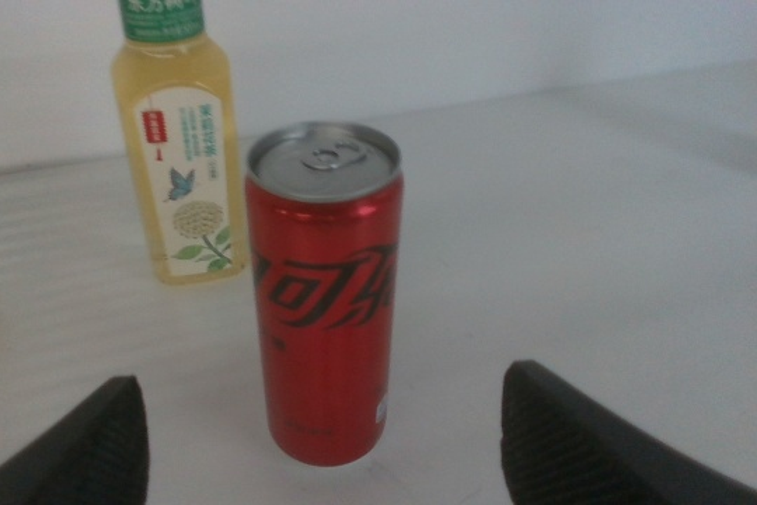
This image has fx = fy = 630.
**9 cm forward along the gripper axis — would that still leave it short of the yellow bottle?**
yes

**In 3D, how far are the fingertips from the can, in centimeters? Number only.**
10.2

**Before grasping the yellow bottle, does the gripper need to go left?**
yes

